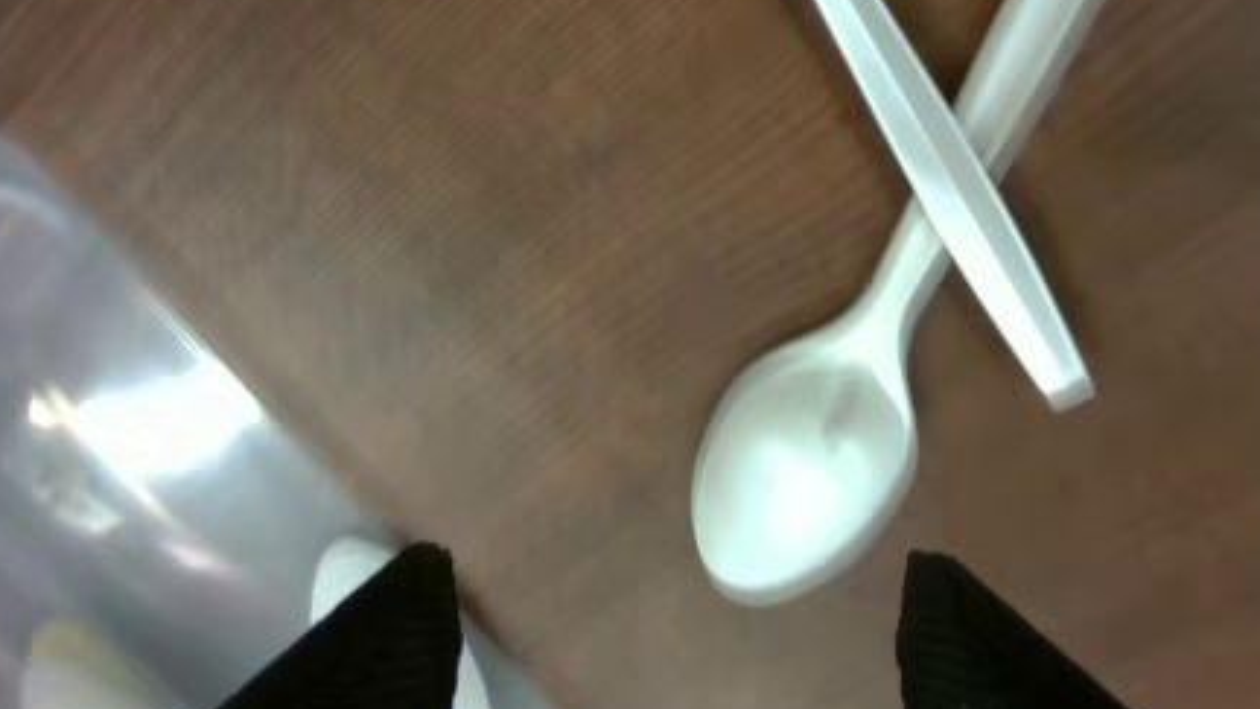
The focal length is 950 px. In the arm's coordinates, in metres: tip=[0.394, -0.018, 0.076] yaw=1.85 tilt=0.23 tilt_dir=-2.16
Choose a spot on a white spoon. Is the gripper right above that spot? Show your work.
White spoon: pixel (812, 442)
Where the gripper would land: (748, 313)
Offset right in the picture ≈ 0.012 m
Offset up in the picture ≈ -0.023 m
Picture right, in the arm's axes = (cos(yaw), sin(yaw)) = (cos(1.85), sin(1.85)) = (-0.276, 0.961)
Picture up, in the arm's axes = (-sin(yaw), cos(yaw)) = (-0.961, -0.276)
Move = offset right * picture right + offset up * picture up = 0.012 * (-0.276, 0.961) + (-0.023) * (-0.961, -0.276) = (0.019, 0.018) m
Goal = tip + move = (0.394, -0.018) + (0.019, 0.018) = (0.413, 0.000) m
Length of the move = sqrt(0.019^2 + 0.018^2) = 0.026 m
Lined up (within 0.02 m)? 0.026 >= 0.02, so no
